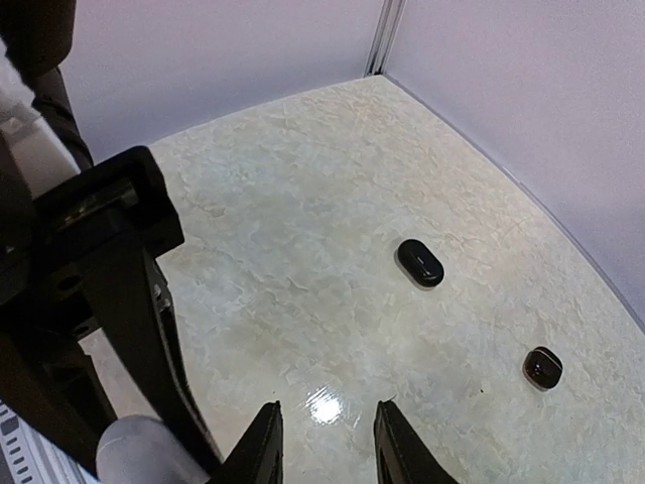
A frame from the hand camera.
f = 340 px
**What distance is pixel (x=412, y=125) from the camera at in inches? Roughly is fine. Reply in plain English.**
The distance from the camera to pixel (x=412, y=125) is 23 inches.

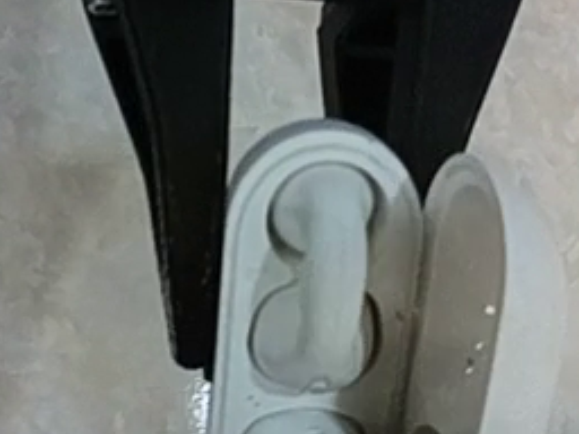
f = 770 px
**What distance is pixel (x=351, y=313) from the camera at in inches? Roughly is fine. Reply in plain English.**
The distance from the camera to pixel (x=351, y=313) is 3 inches.

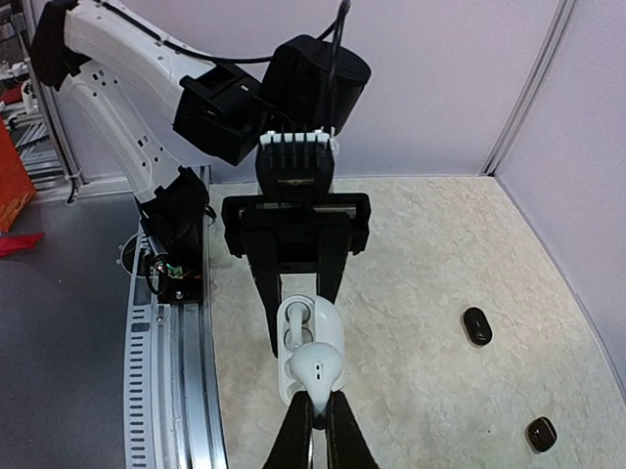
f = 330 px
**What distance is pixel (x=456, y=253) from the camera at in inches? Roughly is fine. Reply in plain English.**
The distance from the camera to pixel (x=456, y=253) is 23 inches.

